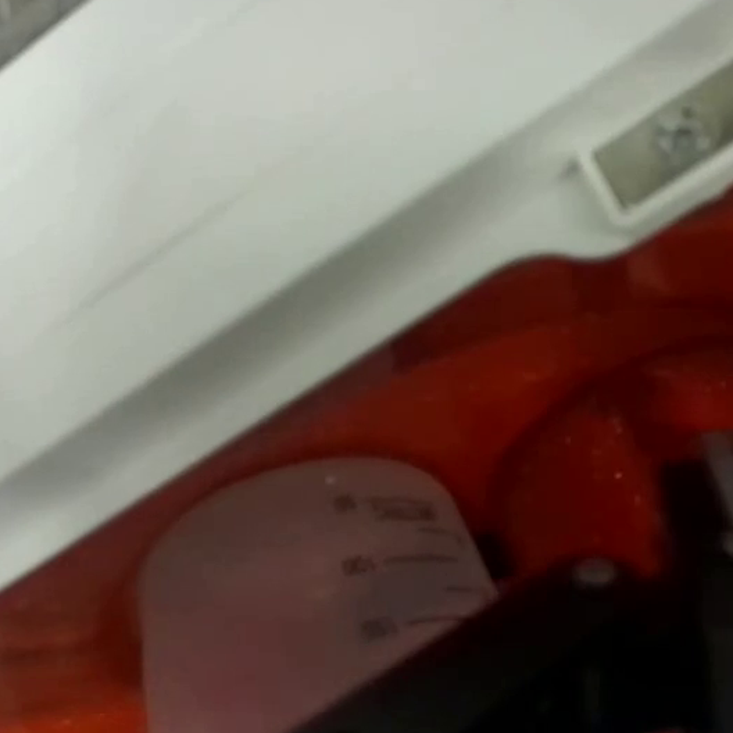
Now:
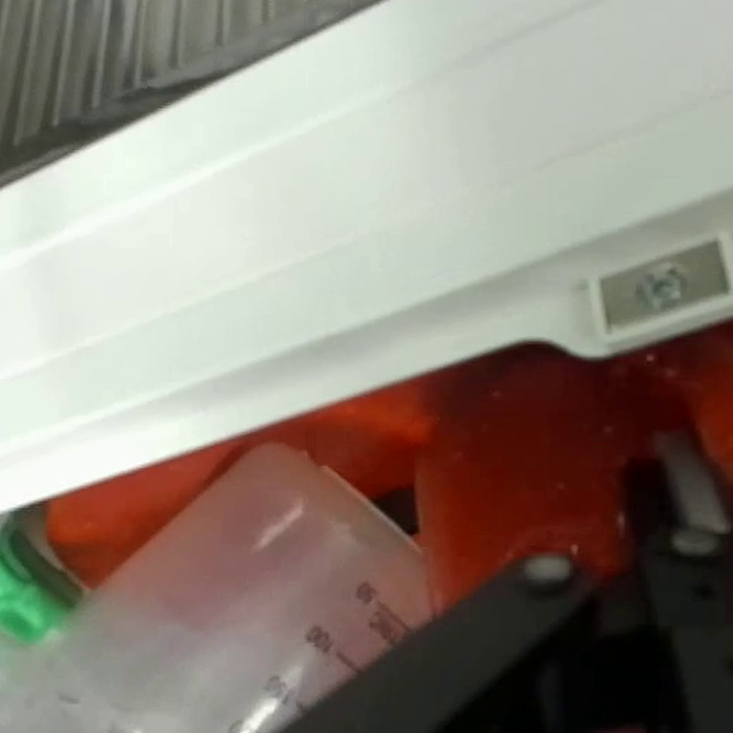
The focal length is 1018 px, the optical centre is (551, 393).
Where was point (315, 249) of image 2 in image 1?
[198, 216]
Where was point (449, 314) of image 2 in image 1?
[401, 249]
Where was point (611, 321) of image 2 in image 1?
[624, 199]
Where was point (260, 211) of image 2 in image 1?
[109, 193]
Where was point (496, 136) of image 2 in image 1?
[406, 12]
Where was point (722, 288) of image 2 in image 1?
out of view
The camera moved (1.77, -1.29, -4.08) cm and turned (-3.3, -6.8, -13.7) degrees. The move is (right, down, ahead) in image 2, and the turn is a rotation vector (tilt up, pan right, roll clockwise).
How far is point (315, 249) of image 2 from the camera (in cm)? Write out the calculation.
Match in image 1: (198, 216)
Lens distortion: small
Corrected for the turn = (198, 216) rotated by (3.3, 6.8, 13.7) degrees = (381, 98)
Shift in y = 98 - 249 = -151 px
Pixels from centre = 98 - 393 = -295 px
Depth = (focal length * move down - pixels from centre * move ahead) / shift = (1018 * (-1.29) - (-295) * (-4.08)) / (-151) = (-1313.22 - 1203.6) / (-151) = -2516.82 / (-151) = 16.7 cm
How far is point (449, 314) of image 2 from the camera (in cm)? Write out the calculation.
Match in image 1: (401, 249)
Lens distortion: small
Corrected for the turn = (401, 249) rotated by (3.3, 6.8, 13.7) degrees = (566, 173)
Shift in y = 173 - 314 = -141 px
Pixels from centre = 173 - 393 = -220 px
Depth = (focal length * move down - pixels from centre * move ahead) / shift = (1018 * (-1.29) - (-220) * (-4.08)) / (-141) = (-1313.22 - 897.6) / (-141) = -2210.82 / (-141) = 15.7 cm
